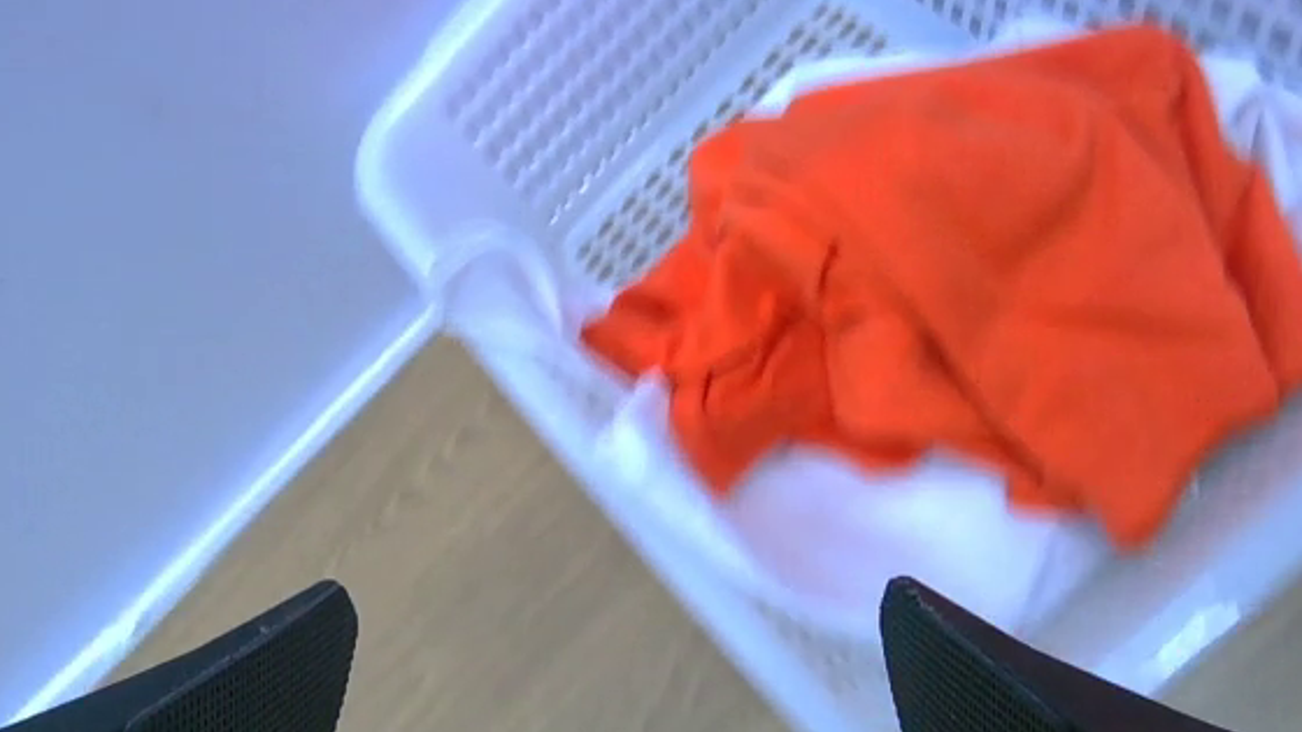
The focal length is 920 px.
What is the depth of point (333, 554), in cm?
46.5
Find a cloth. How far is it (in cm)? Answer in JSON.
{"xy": [1017, 261], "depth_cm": 28.7}
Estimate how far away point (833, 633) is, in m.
0.273
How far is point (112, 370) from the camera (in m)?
0.400
